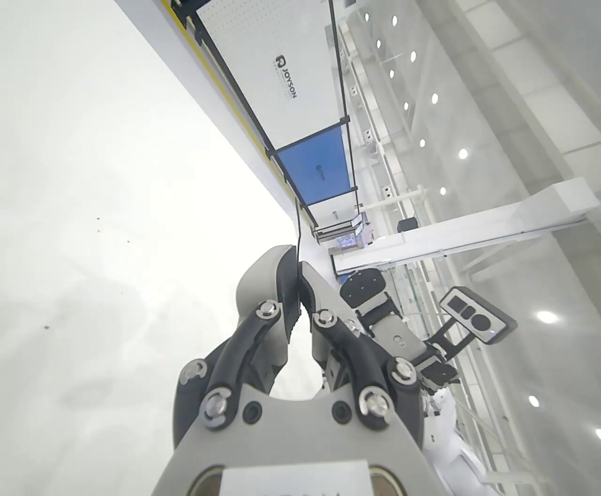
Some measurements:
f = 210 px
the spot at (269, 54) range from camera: 1.33 m.
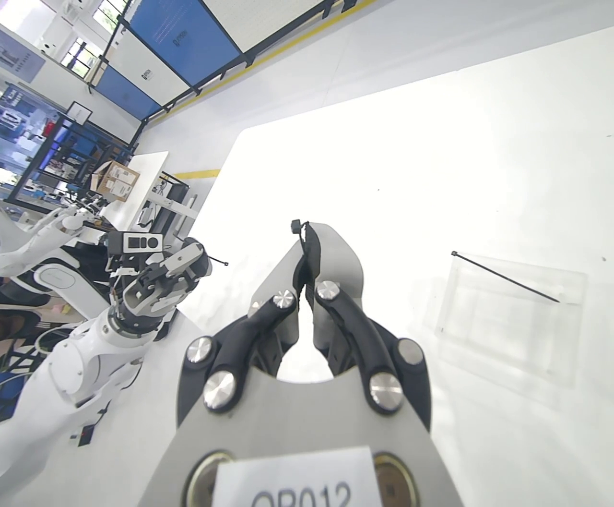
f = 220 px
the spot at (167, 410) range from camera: 1.50 m.
